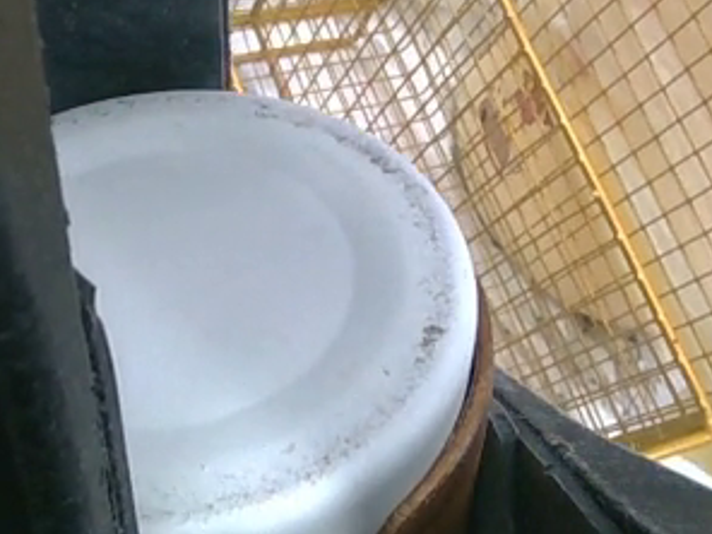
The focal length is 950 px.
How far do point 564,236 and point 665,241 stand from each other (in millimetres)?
79

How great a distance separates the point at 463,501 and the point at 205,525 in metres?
0.03

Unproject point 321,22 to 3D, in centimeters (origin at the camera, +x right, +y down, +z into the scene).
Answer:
(-2.0, -13.6, 52.4)

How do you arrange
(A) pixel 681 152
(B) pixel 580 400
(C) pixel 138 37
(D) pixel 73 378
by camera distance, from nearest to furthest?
1. (D) pixel 73 378
2. (C) pixel 138 37
3. (A) pixel 681 152
4. (B) pixel 580 400

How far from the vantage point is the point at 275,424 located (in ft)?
0.28

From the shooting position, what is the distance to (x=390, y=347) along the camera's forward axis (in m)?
0.09

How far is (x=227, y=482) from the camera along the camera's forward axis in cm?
8.2

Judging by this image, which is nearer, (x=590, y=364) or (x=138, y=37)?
(x=138, y=37)

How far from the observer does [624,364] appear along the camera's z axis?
50.4 cm

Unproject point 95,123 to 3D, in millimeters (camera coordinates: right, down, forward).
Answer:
(-31, -17, 109)

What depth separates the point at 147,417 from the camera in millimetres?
86

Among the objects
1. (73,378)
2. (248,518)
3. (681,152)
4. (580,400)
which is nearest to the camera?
(73,378)

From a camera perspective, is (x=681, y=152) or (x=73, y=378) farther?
(x=681, y=152)

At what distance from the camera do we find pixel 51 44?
4.61 inches

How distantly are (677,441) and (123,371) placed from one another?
224 millimetres

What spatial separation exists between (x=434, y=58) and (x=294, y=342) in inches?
18.72

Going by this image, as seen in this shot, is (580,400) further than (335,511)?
Yes

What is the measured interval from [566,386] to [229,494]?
0.44 m

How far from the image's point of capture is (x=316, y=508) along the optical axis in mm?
83

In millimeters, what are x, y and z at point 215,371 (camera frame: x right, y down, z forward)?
(-13, 10, 89)

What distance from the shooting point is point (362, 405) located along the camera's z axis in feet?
0.29

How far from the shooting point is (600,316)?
0.49 m
